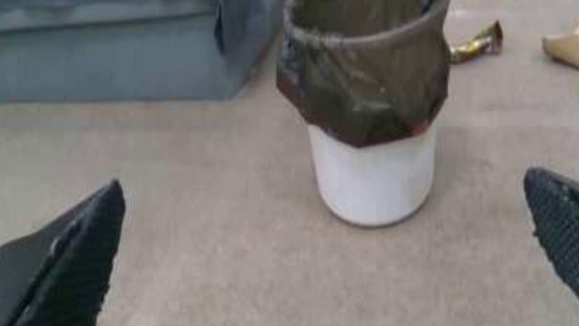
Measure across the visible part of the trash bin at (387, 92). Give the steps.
Physical span ≈ 23.5 cm
Edge pixels: (281, 91), (447, 93)
Span in the image = √((447 - 281)² + (93 - 91)²) = 166 px
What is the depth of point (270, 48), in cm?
128.9
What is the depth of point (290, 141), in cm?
94.0
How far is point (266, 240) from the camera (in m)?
0.756
